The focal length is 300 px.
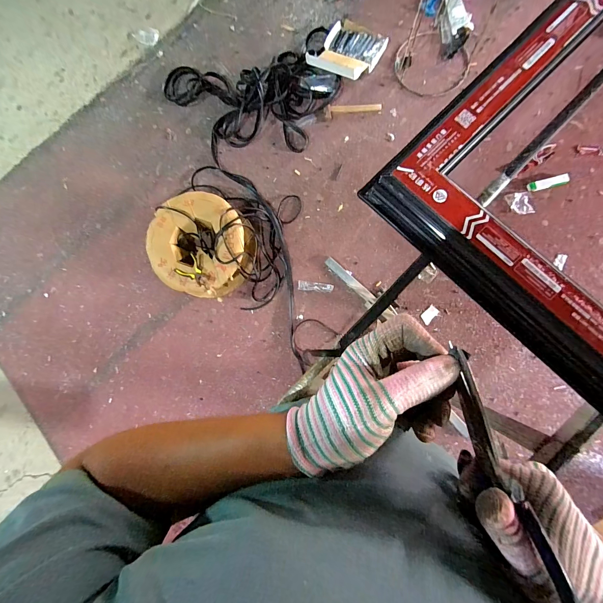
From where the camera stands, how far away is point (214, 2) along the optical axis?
5.852ft

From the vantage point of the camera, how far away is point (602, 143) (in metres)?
1.484

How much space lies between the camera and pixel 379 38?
161.7cm

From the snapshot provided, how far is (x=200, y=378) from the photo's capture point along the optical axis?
1.507 metres

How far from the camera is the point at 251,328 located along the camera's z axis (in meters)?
1.521

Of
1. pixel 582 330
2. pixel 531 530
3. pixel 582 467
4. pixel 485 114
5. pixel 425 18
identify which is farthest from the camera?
pixel 425 18

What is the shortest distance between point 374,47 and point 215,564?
2115mm

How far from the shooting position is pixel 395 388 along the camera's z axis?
202mm

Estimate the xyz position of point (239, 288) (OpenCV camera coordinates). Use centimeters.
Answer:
(-31.2, -6.8, 153.0)

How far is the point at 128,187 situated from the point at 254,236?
81.4 cm

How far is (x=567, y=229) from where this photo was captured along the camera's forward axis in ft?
4.740

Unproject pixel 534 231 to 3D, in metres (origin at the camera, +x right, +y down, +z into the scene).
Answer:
(1.117, -0.336, 1.453)

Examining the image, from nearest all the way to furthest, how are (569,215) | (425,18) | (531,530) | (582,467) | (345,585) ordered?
(345,585) < (531,530) < (582,467) < (569,215) < (425,18)

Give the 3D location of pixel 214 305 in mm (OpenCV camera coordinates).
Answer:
(-445, 20, 1552)

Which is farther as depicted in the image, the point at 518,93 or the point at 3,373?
the point at 3,373

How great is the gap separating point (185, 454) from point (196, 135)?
184.2 centimetres

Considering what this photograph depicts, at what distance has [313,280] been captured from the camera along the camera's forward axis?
1.505 meters

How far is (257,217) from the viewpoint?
1.574 meters

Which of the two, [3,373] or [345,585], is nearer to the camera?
[345,585]

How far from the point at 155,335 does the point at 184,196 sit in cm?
72.2

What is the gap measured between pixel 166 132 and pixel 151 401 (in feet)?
4.852

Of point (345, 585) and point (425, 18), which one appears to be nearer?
point (345, 585)

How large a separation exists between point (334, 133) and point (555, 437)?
1.572 meters
